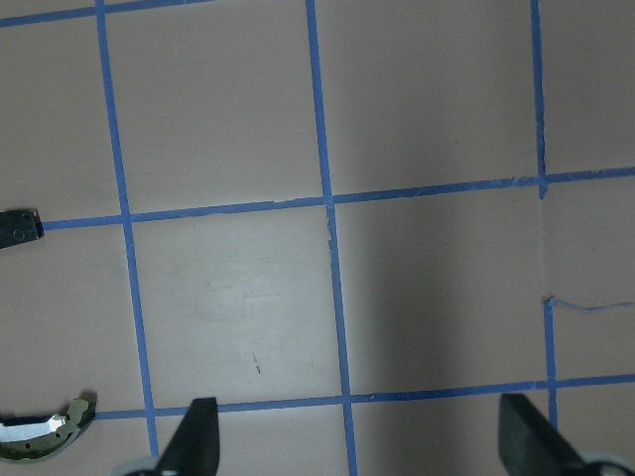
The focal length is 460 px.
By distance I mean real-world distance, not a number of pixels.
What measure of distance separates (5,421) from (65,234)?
0.796 ft

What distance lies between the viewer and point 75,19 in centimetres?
51.8

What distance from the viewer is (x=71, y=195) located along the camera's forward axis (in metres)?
0.538

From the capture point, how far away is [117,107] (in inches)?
20.71

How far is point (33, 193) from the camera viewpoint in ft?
1.767

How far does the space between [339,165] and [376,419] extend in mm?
306

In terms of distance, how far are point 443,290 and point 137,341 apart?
0.369 meters

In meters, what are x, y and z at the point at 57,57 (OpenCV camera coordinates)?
(-0.303, -0.206, 0.523)

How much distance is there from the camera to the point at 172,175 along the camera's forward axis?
0.531m

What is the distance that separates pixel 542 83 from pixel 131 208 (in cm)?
48.7

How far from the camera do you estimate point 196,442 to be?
122mm

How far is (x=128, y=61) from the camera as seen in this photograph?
0.521 meters

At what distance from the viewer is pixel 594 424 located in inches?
21.32

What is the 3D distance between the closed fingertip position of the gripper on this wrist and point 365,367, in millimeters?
398

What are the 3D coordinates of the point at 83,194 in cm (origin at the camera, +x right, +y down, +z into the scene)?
(-27.9, -5.0, 53.7)

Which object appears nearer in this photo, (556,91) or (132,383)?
(556,91)

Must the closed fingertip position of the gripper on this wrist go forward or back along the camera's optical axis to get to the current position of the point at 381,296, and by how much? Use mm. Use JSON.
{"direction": "forward", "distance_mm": 376}

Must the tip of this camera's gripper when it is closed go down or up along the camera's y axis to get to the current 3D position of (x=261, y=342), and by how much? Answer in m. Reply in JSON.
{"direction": "down", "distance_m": 0.067}

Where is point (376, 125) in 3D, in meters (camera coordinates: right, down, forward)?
(0.062, -0.126, 0.518)

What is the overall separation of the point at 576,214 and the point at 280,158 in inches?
13.50

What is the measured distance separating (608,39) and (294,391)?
534 millimetres

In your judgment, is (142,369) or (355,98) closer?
(355,98)

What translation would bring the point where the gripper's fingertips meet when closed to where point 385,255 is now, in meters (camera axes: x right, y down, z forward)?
(0.062, -0.037, 0.371)

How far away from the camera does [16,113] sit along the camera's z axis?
0.530m
